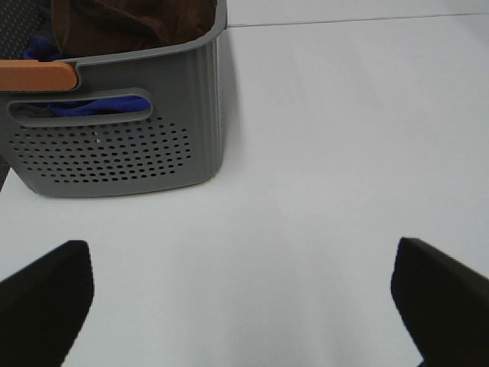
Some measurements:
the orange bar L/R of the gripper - left
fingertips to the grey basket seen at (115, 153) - 0.30m
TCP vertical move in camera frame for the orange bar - up
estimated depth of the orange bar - 0.30m
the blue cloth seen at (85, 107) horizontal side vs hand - left
